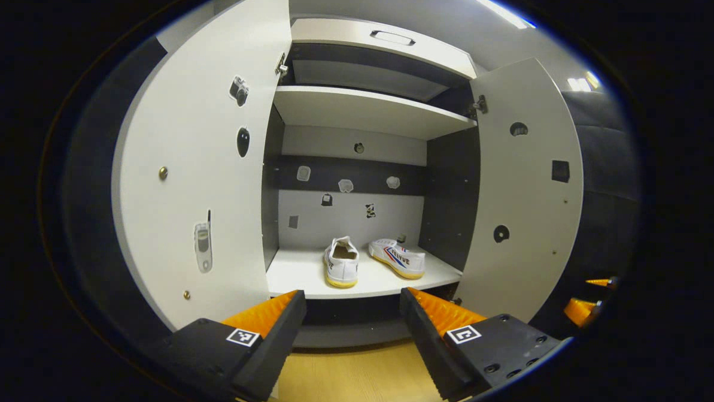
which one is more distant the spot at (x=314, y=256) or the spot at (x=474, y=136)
The spot at (x=314, y=256).

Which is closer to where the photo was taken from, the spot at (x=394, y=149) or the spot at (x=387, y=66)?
The spot at (x=387, y=66).

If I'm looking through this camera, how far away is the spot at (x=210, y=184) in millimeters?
Approx. 131 millimeters.

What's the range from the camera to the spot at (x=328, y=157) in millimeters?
Approx. 574 millimeters.

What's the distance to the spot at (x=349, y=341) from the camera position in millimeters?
Approx. 350 millimeters.

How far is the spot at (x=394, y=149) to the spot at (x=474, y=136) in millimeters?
Approx. 283 millimeters.

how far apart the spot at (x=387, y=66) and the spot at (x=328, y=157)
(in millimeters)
Approx. 365 millimeters.

